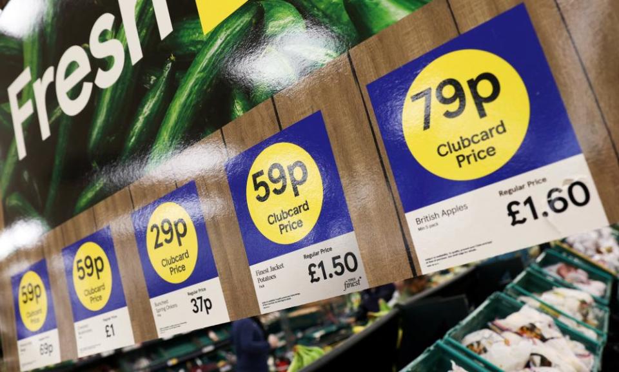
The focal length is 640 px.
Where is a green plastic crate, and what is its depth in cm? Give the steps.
Position in the image: (547, 283)
Opposite edges: (516, 277), (607, 326)
Span in the image = sqrt((607 - 516)^2 + (326 - 277)^2) = 103 px
Actual span: about 38.0 cm
Depth = focal length * actual span / span in the image = 640 * 38.0 / 103 = 236.1 cm
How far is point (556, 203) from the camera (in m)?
0.86
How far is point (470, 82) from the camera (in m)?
0.91
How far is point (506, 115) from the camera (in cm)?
89.1
